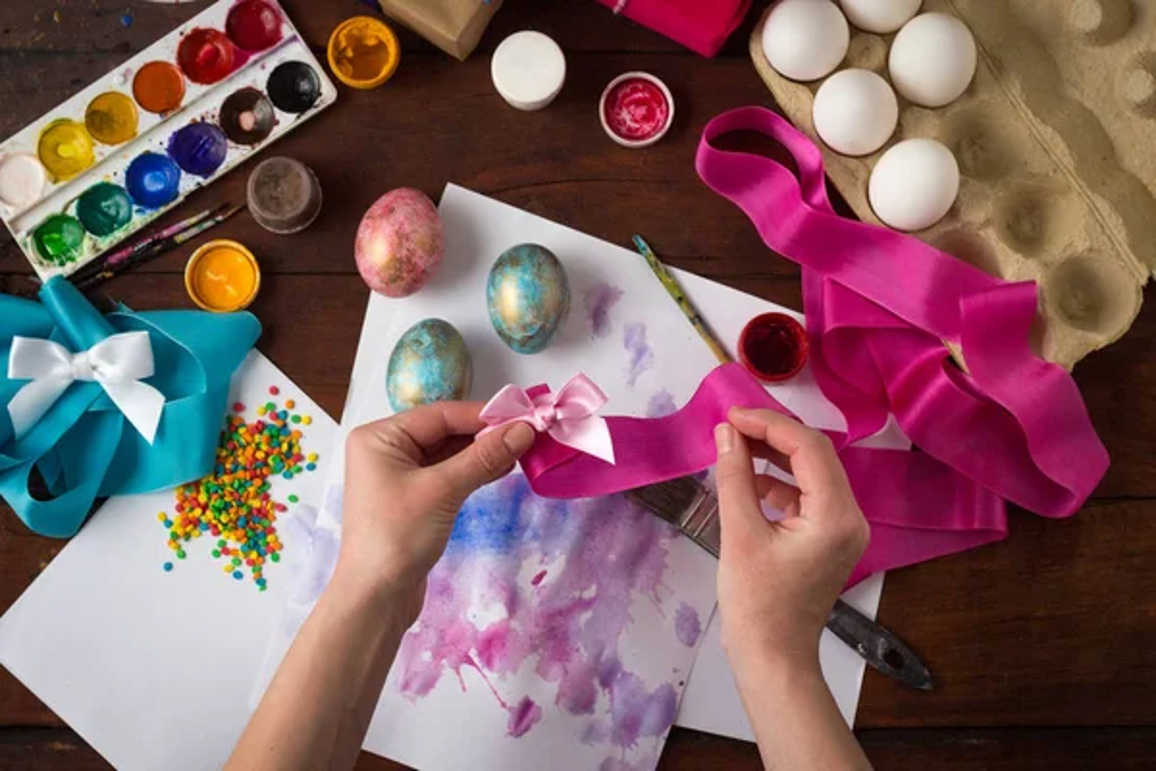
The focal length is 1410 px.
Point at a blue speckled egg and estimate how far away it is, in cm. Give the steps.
Pixel: (526, 297)
Opposite edges: (526, 351), (528, 243)
Apparent size = sqrt((528 - 526)^2 + (351 - 243)^2) = 108 px
Actual size ≈ 5.4 cm
Distance = focal length * actual size / apparent size = 1410 * 5.4 / 108 = 70.5 cm
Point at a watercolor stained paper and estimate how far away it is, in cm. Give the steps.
Pixel: (532, 561)
Opposite edges: (538, 764), (567, 232)
Apparent size = sqrt((567 - 538)^2 + (764 - 232)^2) = 533 px
Actual size ≈ 27.8 cm
Distance = focal length * actual size / apparent size = 1410 * 27.8 / 533 = 73.5 cm
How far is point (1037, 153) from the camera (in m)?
0.72
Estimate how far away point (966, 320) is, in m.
0.71
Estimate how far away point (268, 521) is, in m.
0.74
